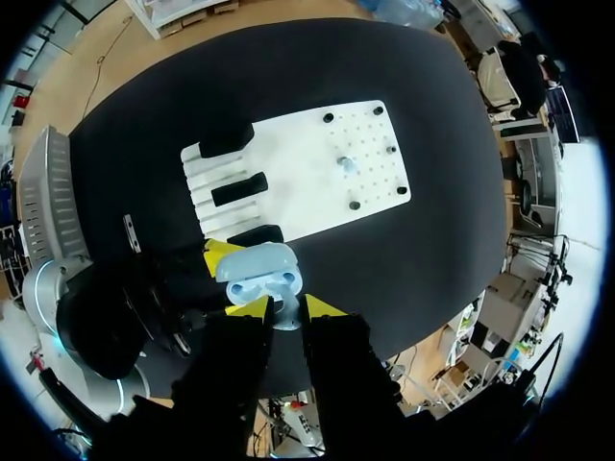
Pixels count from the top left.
Looking through the camera, pixel column 181, row 166 is about 9.1 in away.
Looking through the camera, pixel column 441, row 207 is about 11.4 in away.
Looking through the camera, pixel column 384, row 138 is about 10.0 in away.
Looking through the camera, pixel column 422, row 106 is about 10.2 in away.
Looking through the camera, pixel column 202, row 209 is about 9.4 in away.
